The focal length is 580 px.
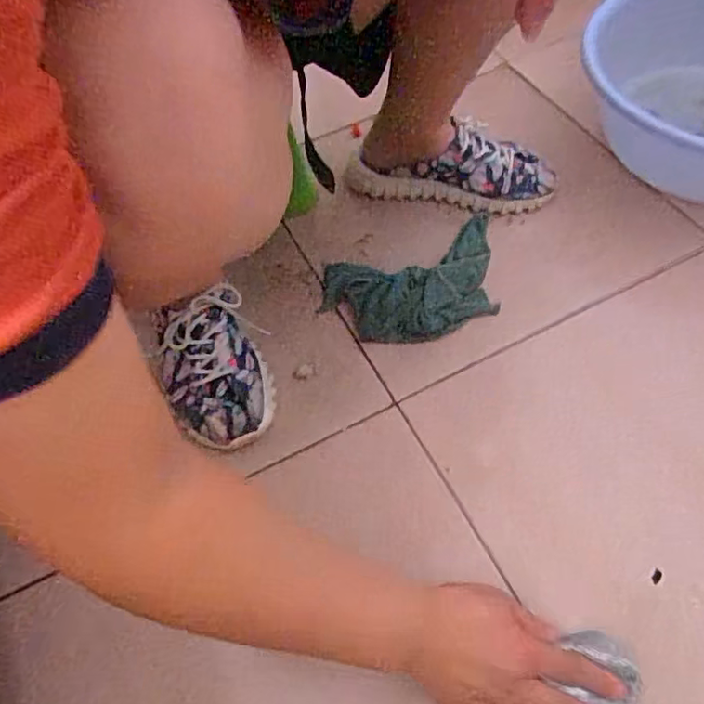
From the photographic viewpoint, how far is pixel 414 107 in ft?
2.001

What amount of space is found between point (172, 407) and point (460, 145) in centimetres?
40.2

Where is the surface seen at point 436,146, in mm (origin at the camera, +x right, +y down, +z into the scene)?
(92, -223, 631)

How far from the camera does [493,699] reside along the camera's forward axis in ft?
1.216

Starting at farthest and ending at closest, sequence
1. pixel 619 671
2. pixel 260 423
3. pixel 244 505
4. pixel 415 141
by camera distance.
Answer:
pixel 415 141 → pixel 260 423 → pixel 244 505 → pixel 619 671

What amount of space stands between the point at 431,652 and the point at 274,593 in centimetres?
12.1

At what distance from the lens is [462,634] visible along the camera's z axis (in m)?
0.381

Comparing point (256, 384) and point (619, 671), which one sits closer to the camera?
point (619, 671)

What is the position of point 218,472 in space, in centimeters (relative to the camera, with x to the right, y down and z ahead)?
(-11.5, 10.4, 50.4)

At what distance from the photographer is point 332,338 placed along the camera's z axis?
608 mm

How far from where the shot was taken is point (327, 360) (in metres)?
0.591

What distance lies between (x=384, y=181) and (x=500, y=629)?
19.90 inches

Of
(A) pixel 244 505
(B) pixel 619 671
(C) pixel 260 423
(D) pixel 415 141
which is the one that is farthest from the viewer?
(D) pixel 415 141

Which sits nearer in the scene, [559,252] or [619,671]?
[619,671]

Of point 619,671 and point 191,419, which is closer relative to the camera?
point 619,671

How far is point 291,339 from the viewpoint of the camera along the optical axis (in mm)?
610

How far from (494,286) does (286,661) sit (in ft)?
1.363

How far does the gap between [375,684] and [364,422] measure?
220 millimetres

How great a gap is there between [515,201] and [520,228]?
0.037m

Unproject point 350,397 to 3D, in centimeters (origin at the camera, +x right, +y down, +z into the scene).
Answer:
(-0.1, 4.4, 56.5)

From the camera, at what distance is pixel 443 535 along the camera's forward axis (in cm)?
47.5

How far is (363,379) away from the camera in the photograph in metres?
0.574

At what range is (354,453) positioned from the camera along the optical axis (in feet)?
1.741
